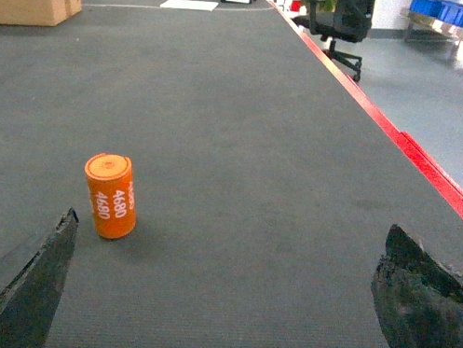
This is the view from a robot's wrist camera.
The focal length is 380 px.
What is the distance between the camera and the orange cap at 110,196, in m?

Roughly 0.366 m.

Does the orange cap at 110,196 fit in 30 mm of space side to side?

No.

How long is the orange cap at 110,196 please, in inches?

Roughly 3.6 in.

